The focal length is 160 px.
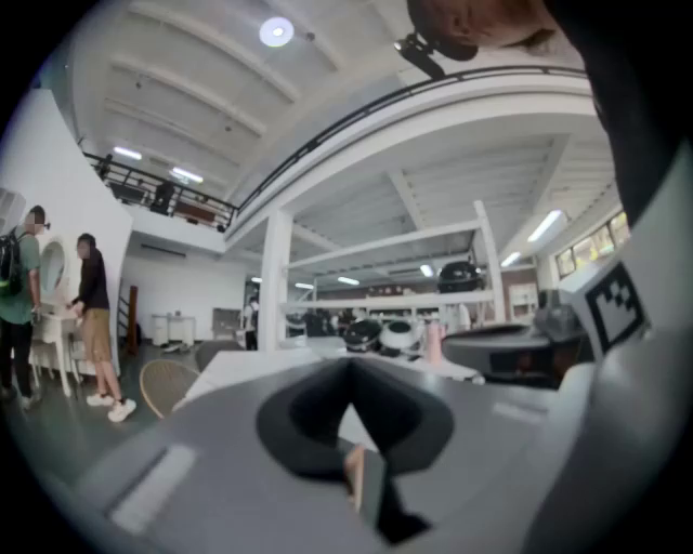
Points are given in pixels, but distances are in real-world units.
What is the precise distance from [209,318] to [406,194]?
17.298ft

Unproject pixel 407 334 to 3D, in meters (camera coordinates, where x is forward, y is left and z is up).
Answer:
(1.097, -0.429, -0.409)

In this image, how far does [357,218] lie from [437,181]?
4.510 ft

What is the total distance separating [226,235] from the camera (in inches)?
121.04

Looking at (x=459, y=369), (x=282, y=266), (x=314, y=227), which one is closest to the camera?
(x=459, y=369)

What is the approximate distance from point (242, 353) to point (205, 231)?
3.40 m

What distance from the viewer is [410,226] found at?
291.3 centimetres

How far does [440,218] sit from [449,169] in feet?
3.58

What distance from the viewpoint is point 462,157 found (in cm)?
130.9

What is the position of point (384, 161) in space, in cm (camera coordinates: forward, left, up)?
(125.3, -33.0, 104.0)

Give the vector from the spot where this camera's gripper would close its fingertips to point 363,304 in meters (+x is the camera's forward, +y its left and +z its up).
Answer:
(1.016, -0.100, -0.133)

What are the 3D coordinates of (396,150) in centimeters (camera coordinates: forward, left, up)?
(113.2, -41.1, 107.0)

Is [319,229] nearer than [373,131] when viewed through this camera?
No

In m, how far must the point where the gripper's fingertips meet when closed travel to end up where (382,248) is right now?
1.14

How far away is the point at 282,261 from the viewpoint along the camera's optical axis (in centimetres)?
188.9

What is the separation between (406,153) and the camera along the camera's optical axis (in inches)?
45.19

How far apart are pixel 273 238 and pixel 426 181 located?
2.01m

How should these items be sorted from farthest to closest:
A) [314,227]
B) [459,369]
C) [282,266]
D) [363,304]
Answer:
[314,227], [282,266], [363,304], [459,369]

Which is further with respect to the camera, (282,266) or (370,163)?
(282,266)

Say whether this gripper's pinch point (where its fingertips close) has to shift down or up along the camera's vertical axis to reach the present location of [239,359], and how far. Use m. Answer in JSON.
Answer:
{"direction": "down", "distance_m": 0.463}

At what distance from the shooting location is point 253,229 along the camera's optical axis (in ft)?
8.06

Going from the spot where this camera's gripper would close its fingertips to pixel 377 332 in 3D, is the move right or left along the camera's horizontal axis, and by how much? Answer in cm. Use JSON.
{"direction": "right", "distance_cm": 23.4}

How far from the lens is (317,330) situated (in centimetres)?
197.5

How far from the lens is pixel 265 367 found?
79.3 centimetres

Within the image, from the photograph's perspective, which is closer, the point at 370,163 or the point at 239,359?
the point at 239,359

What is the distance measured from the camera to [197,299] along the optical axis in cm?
335.7

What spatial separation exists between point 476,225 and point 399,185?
1129 millimetres
